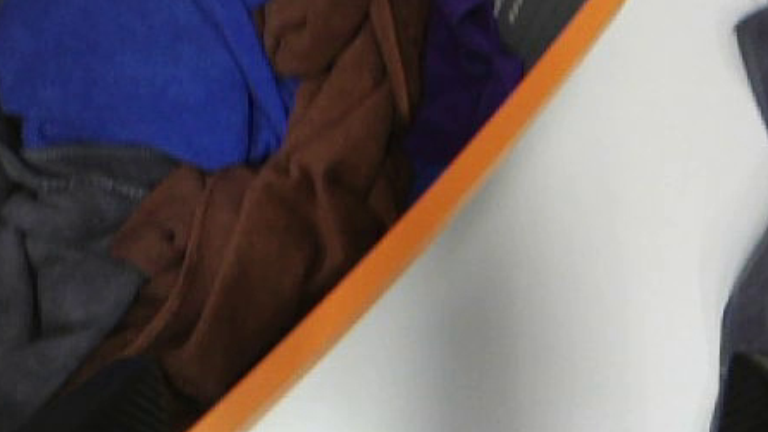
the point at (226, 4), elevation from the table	0.074 metres
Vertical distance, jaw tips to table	0.320 metres
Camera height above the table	0.445 metres
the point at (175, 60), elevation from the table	0.074 metres
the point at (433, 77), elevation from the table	0.042 metres
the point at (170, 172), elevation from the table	0.053 metres
